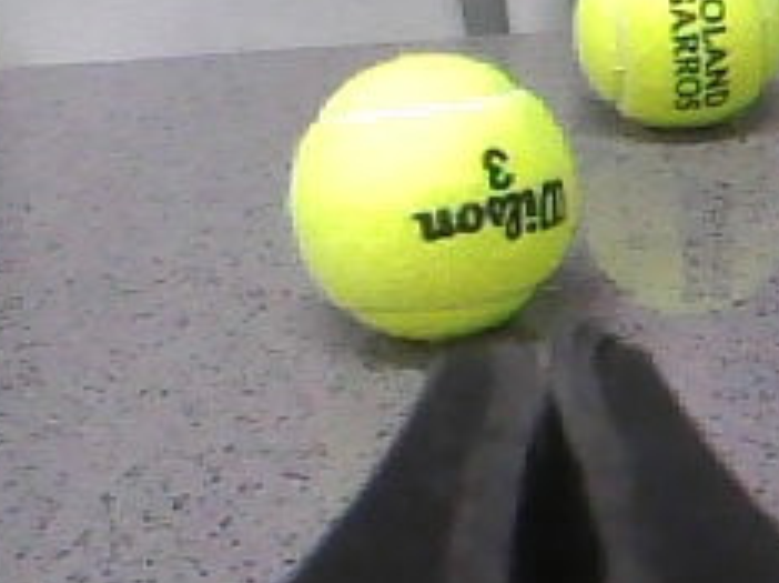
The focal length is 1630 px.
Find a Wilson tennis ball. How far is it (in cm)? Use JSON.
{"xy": [437, 198], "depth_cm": 36.1}
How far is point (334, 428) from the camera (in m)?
0.355
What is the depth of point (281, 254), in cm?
45.4
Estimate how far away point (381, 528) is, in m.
0.090
